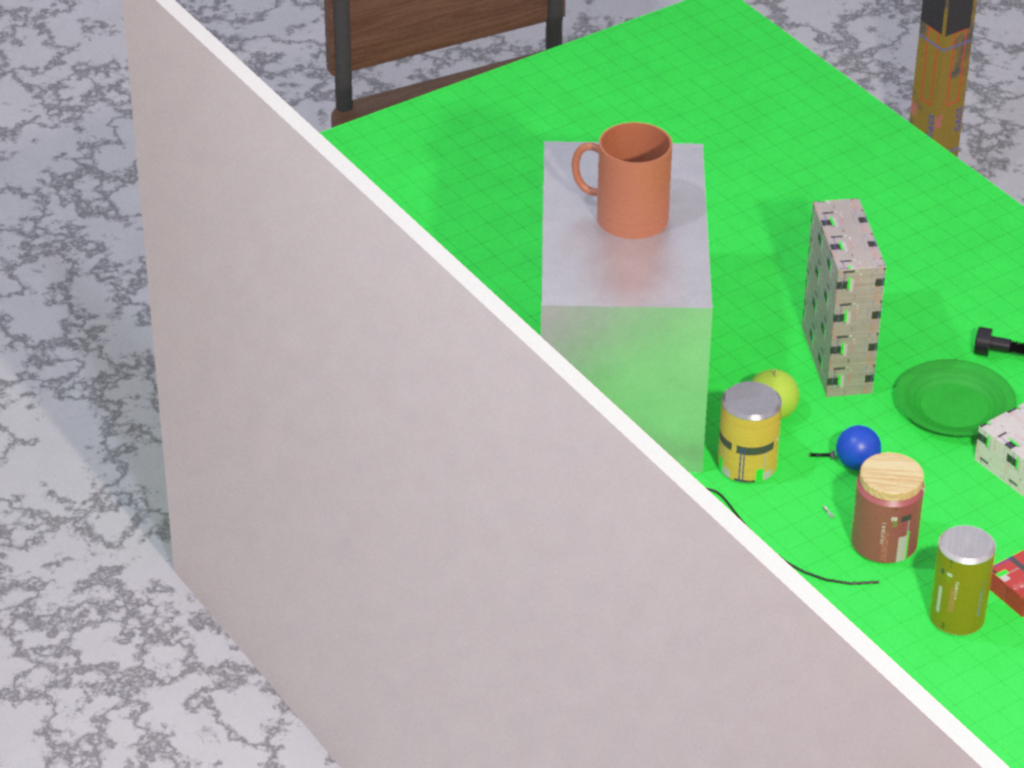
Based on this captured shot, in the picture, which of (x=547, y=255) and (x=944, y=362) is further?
(x=944, y=362)

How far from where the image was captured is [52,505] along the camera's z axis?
4.703 meters

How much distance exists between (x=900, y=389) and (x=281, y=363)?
818 mm

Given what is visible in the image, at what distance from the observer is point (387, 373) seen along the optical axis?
362.5 centimetres

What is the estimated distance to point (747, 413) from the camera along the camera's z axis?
3586 mm

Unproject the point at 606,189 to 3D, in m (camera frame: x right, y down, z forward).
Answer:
(0.115, -0.237, 3.584)

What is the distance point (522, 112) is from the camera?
428.6 centimetres

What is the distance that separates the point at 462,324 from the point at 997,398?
78.0 centimetres

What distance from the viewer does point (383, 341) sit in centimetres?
360.1

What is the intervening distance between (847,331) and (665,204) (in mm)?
304

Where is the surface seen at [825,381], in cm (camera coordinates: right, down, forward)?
(40.4, -0.3, 378.0)

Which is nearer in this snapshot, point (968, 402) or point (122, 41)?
point (968, 402)

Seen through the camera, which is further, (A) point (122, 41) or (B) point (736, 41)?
(A) point (122, 41)

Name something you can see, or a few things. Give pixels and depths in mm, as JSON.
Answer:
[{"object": "jar", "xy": [888, 508], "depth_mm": 3478}, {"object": "box", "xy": [843, 297], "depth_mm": 3682}]

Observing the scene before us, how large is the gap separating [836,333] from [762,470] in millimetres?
214

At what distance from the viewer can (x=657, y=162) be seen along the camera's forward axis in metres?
3.547

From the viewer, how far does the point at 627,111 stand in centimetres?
429.0

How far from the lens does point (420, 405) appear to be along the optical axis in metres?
3.576
